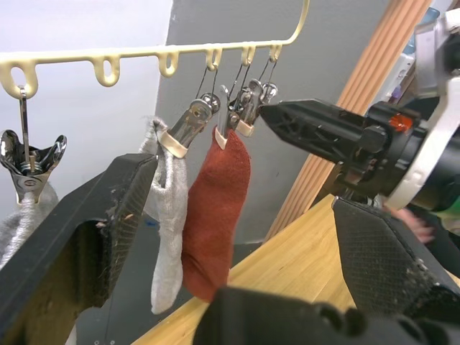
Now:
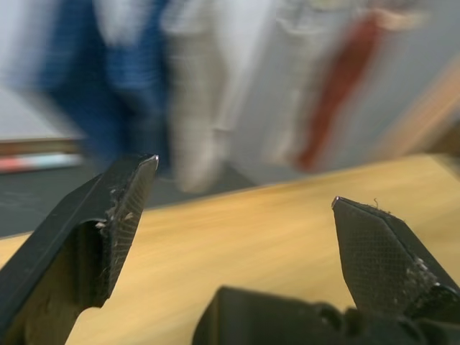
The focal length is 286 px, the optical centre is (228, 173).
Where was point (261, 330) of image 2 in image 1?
on the gripper
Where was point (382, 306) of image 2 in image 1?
on the gripper
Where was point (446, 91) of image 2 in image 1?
hidden
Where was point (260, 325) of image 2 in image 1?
on the gripper
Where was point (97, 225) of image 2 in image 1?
on the gripper
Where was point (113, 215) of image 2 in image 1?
on the gripper
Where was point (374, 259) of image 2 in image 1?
on the gripper
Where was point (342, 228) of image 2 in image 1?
on the gripper
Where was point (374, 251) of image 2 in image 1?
on the gripper
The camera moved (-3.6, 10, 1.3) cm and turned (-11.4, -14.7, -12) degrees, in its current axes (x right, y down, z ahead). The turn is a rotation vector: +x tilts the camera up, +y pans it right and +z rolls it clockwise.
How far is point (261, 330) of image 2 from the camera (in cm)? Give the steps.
Same point in image 1: it moves with the camera, so can't triangulate
Depth by eye ~ 4.7 cm
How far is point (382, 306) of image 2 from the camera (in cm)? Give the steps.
Same point in image 1: it moves with the camera, so can't triangulate
Depth by eye ~ 7.3 cm
